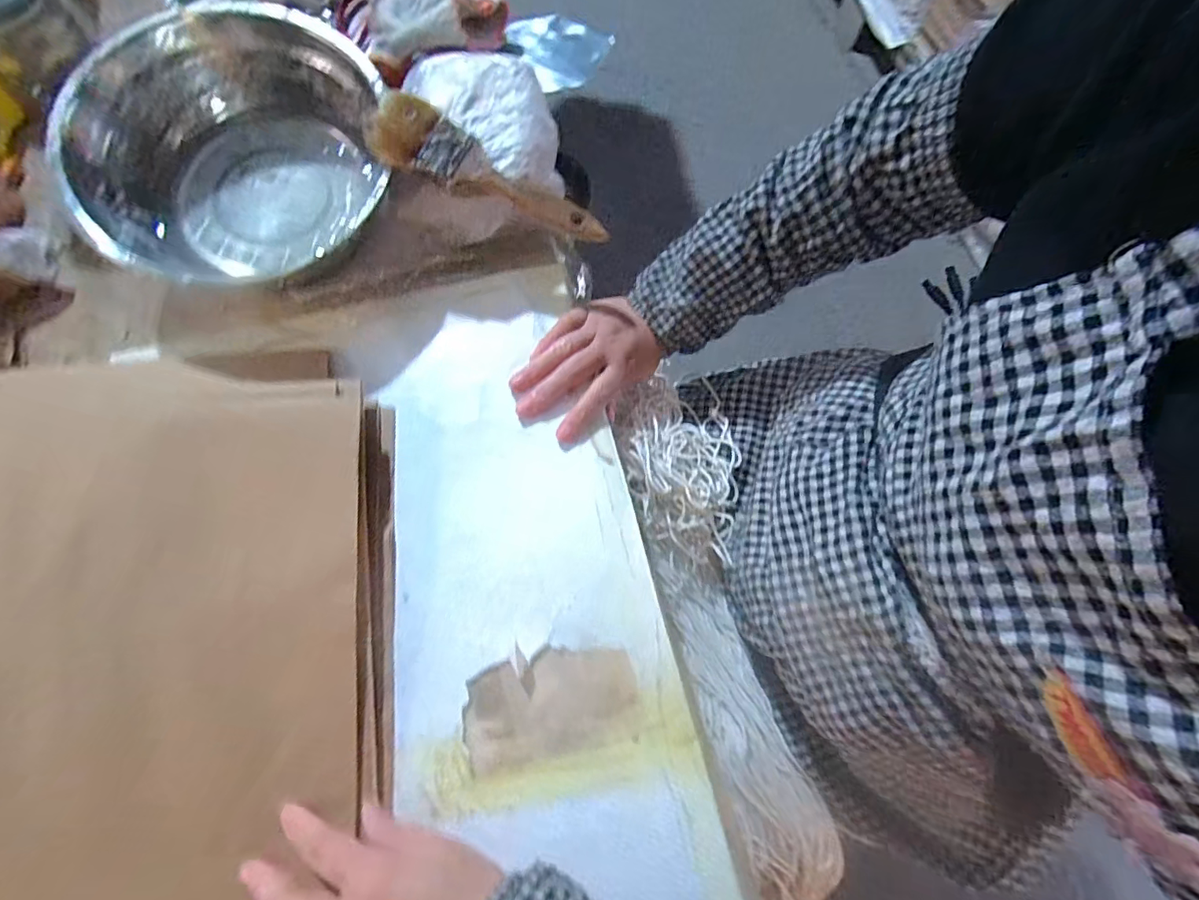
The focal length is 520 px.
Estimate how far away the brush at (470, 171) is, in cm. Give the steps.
Edges: (370, 117), (608, 236)
Actual span across the line of sight ≈ 20.3 cm
Span in pixels = √((608 - 370)² + (236 - 117)²) = 266 px
Depth = focal length × actual span / span in pixels = 520 × 20.3 / 266 = 39.7 cm
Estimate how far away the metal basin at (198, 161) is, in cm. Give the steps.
Edges: (51, 167), (389, 169)
Actual span across the line of sight ≈ 28.6 cm
Span in pixels = √((389 - 51)² + (169 - 167)²) = 338 px
Depth = focal length × actual span / span in pixels = 520 × 28.6 / 338 = 44.0 cm
